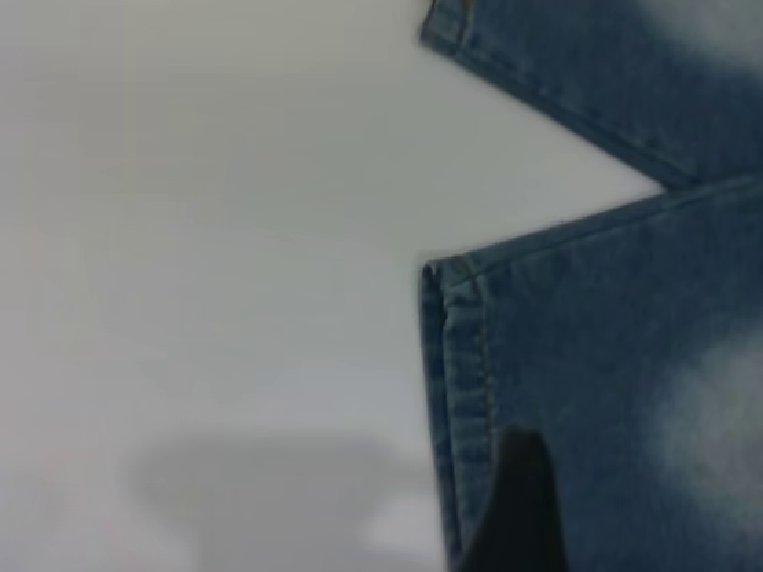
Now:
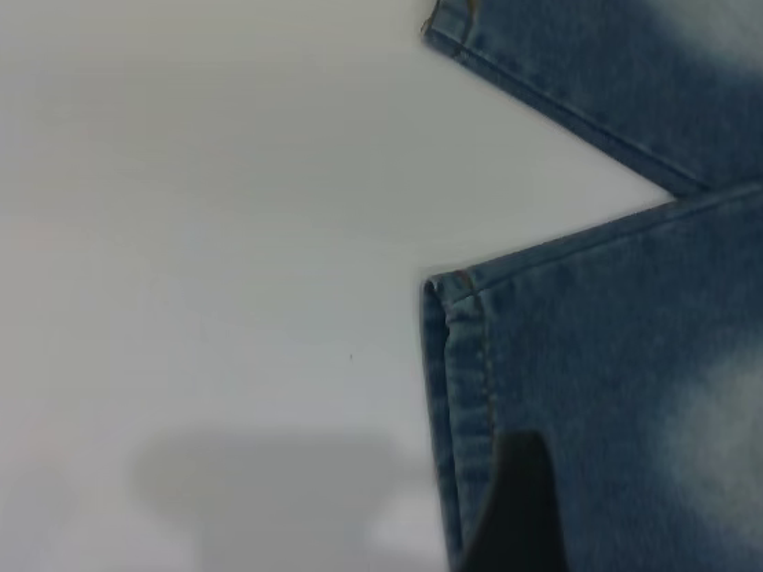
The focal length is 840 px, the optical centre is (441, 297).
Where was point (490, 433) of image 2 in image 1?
[486, 415]
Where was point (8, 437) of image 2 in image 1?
[16, 415]
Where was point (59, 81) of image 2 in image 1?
[69, 69]
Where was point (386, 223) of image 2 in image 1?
[386, 210]
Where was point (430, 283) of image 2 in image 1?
[429, 268]
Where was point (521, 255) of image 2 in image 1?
[516, 242]
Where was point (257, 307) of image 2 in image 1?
[260, 290]
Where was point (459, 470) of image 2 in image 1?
[456, 451]
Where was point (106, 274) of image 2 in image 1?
[113, 257]
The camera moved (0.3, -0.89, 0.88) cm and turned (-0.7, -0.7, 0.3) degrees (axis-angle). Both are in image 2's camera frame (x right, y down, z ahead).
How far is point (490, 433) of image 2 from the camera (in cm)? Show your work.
In image 1: (486, 415)
Lens distortion: small
With the camera's turn undone = (486, 415) rotated by (0.7, 0.7, -0.3) degrees = (497, 404)
Shift in y = 404 - 433 = -29 px
Pixels from centre = 404 - 297 = 107 px
Depth = (focal length * move down - pixels from centre * move ahead) / shift = (840 * (-0.89) - 107 * 0.88) / (-29) = (-747.6 - 94.16) / (-29) = -841.76 / (-29) = 29.0 cm
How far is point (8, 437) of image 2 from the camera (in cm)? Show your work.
In image 1: (16, 415)
Lens distortion: small
With the camera's turn undone = (16, 415) rotated by (0.7, 0.7, -0.3) degrees = (30, 406)
Shift in y = 406 - 437 = -31 px
Pixels from centre = 406 - 297 = 109 px
Depth = (focal length * move down - pixels from centre * move ahead) / shift = (840 * (-0.89) - 109 * 0.88) / (-31) = (-747.6 - 95.92) / (-31) = -843.52 / (-31) = 27.2 cm
